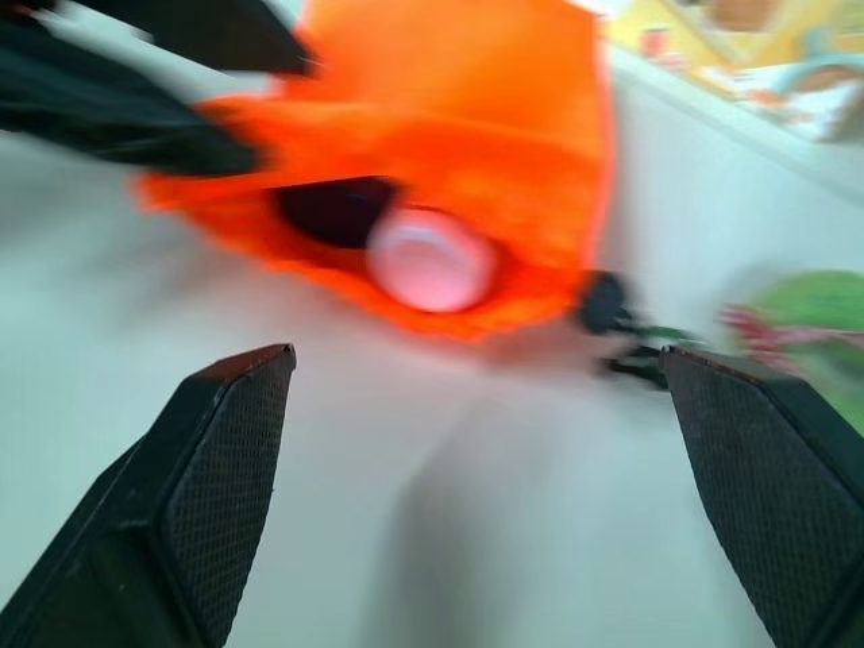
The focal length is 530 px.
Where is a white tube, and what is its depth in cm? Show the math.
Location: (428, 258)
Edges: (373, 234), (486, 291)
Size in pixels = sqrt((486 - 373)**2 + (291 - 234)**2) = 127 px
Actual size ~ 3.6 cm
Distance from the camera = focal length * actual size / size in pixels = 530 * 3.6 / 127 = 15.0 cm
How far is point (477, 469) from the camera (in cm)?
14.3
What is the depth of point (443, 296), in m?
0.15
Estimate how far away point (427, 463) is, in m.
0.14
